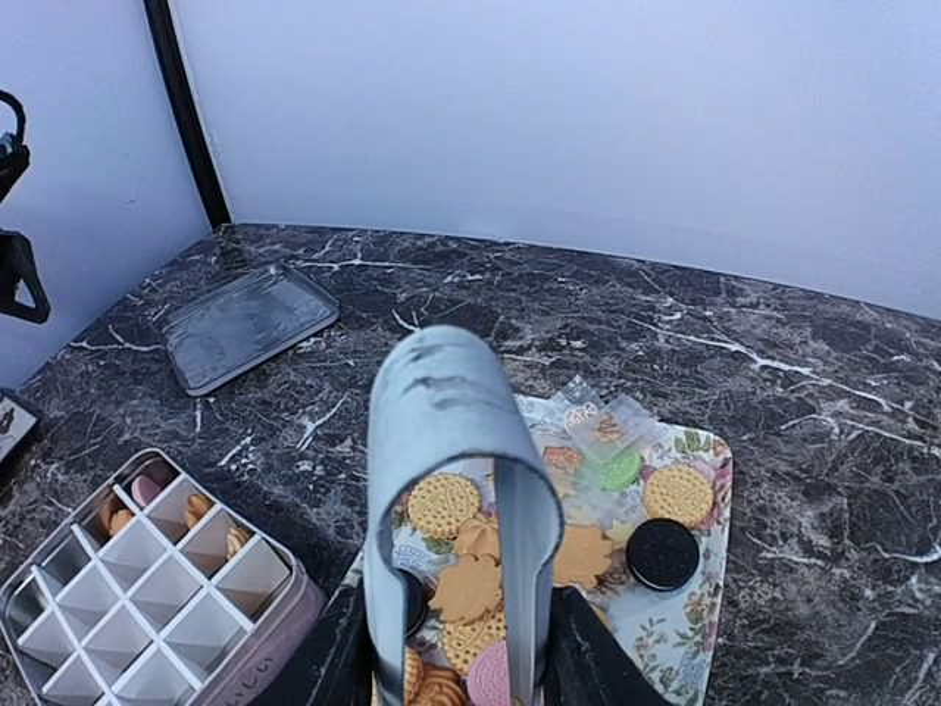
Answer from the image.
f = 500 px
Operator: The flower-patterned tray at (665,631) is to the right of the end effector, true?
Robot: yes
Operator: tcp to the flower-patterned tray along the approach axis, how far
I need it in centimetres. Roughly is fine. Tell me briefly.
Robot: 8 cm along the approach axis.
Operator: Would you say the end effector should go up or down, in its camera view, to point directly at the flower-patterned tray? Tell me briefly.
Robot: I'd say down.
